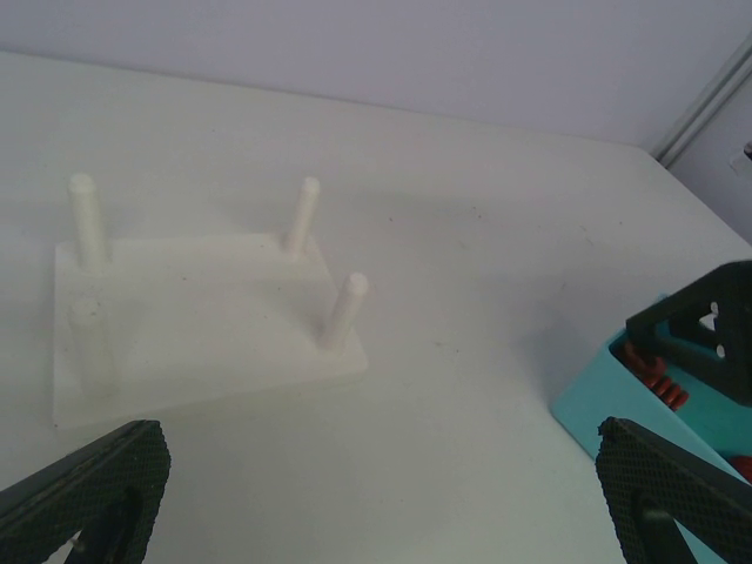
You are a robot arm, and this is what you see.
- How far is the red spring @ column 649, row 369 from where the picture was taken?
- 26.7 cm
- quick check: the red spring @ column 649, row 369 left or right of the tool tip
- Right
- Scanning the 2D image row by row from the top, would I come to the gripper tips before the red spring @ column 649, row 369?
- No
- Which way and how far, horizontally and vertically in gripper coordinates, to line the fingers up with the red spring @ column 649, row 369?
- Right 16.0 cm / down 8.7 cm
